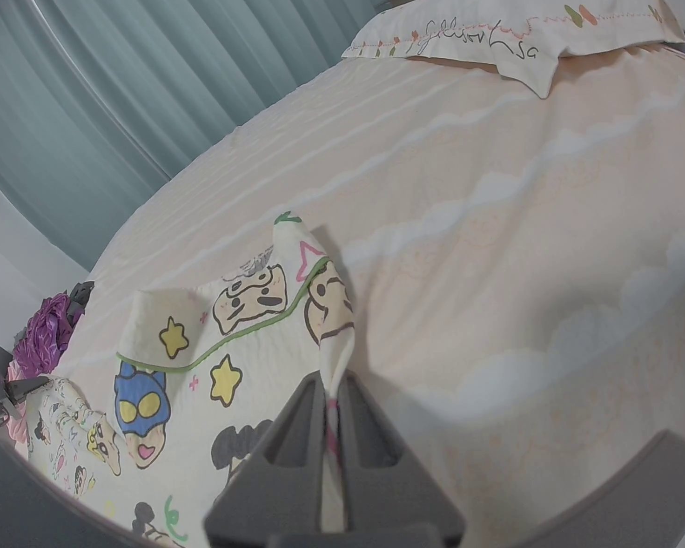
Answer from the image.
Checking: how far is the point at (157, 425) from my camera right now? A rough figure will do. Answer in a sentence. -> The point at (157, 425) has a depth from the camera of 4 in.
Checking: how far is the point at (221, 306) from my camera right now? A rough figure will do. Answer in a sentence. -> The point at (221, 306) has a depth from the camera of 5 in.
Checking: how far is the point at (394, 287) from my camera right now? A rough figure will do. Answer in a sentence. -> The point at (394, 287) has a depth from the camera of 4 in.
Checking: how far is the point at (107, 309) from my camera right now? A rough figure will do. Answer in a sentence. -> The point at (107, 309) has a depth from the camera of 11 in.
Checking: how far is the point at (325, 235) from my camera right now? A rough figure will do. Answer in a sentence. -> The point at (325, 235) has a depth from the camera of 5 in.
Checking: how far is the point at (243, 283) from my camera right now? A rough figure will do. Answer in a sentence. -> The point at (243, 283) has a depth from the camera of 5 in.
